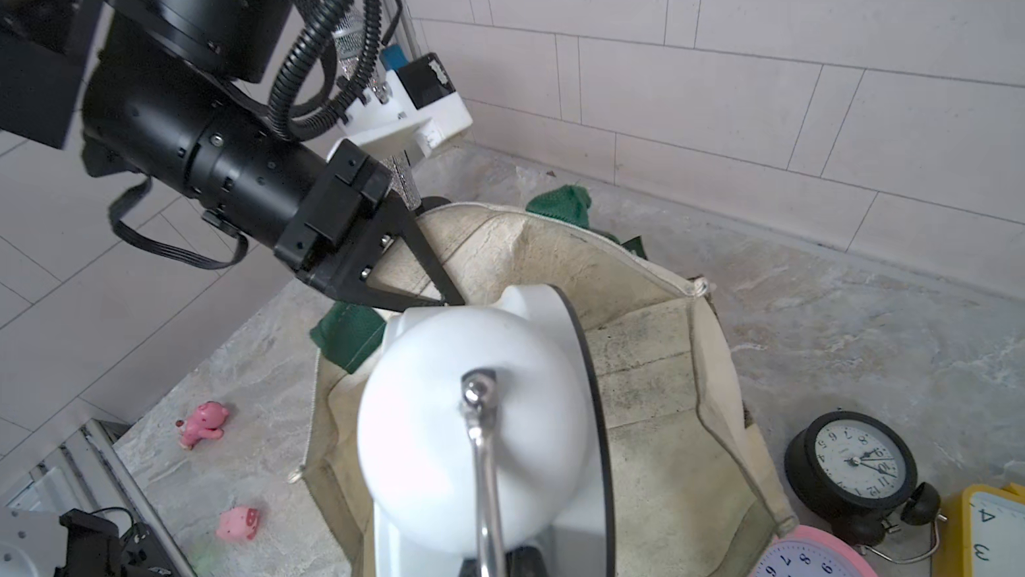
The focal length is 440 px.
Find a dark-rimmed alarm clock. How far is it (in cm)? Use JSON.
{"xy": [848, 461], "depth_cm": 38.6}
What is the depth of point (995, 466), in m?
0.399
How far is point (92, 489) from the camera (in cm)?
57.1
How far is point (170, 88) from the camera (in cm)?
21.7
